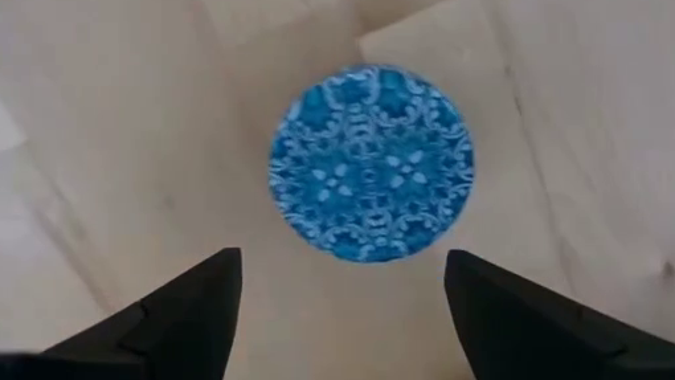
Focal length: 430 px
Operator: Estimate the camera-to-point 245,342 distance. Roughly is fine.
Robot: Point 245,342 sits about 20 cm away.
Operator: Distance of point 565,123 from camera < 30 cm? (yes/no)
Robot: Yes
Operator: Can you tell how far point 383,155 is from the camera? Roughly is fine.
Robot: Roughly 13 cm.
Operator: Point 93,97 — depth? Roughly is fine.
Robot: Its depth is about 16 cm.
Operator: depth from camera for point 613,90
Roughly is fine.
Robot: The depth is 16 cm.
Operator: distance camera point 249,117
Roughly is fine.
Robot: Looks like 16 cm.
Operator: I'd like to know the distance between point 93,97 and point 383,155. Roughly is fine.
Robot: Looks like 12 cm.
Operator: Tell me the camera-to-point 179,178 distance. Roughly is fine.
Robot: Point 179,178 sits about 17 cm away.
